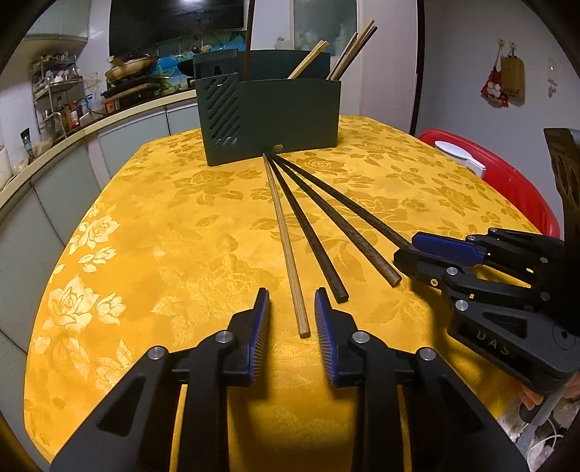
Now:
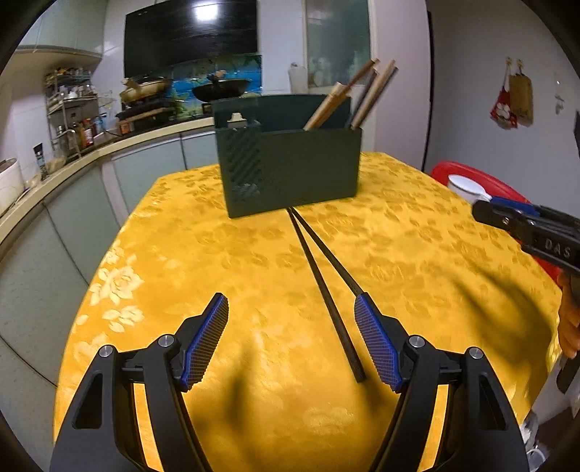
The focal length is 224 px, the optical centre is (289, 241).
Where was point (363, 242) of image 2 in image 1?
[341, 179]
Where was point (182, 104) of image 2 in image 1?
[167, 80]
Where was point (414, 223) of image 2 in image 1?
[396, 169]
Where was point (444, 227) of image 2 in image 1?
[427, 175]
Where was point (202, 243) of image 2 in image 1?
[180, 187]
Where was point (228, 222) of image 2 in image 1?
[207, 169]
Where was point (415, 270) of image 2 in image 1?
[397, 204]
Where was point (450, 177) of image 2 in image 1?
[437, 142]
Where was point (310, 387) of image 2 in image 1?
[282, 308]
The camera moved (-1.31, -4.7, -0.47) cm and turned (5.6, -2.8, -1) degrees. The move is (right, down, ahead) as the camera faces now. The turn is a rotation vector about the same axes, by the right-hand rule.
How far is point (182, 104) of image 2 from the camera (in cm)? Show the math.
In image 1: (167, 80)
Lens distortion: too large to triangulate
Depth by eye ~ 113.3 cm
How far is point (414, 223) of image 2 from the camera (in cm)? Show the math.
In image 1: (396, 169)
Lens distortion: too large to triangulate
Depth by eye ~ 28.9 cm
